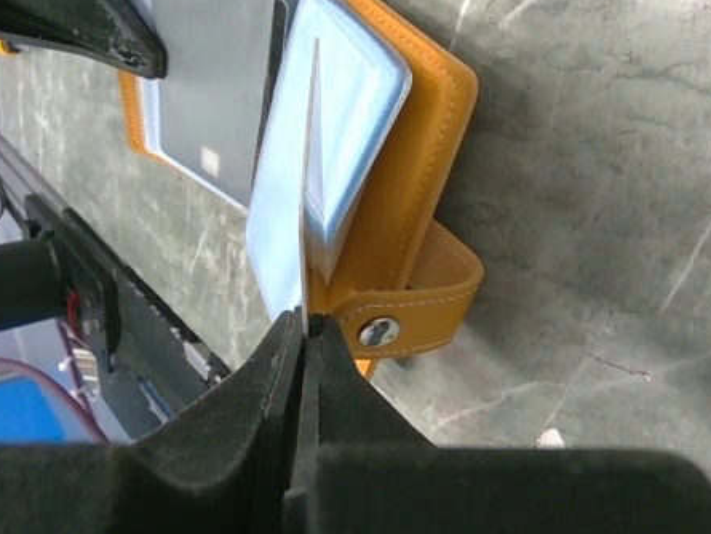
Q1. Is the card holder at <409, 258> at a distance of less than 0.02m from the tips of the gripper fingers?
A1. no

